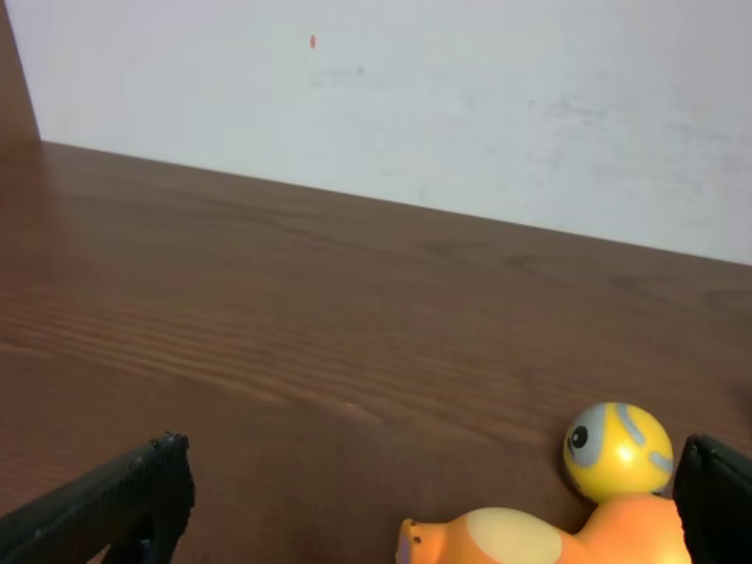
Would the jaws have to travel up or down in the wrist-cam image to be aimed directly at the orange toy? Tell me briefly.
Down, in the camera frame.
How far past the fingertips, in the pointing direction, is the ball? Give it in centimetres. Tell me briefly.
About 13.0 centimetres.
What's the remaining forward stroke to the orange toy? Give it in centimetres. Tell me briefly.
Roughly 7.4 centimetres ahead of the tips.
gripper to the orange toy: go left or go right? Answer in a sentence.
I'm going with right.
How far to the left or right of where the gripper is pointing is the ball? Give it in centimetres. Tell me briefly.
For the ball: 9.9 centimetres right.
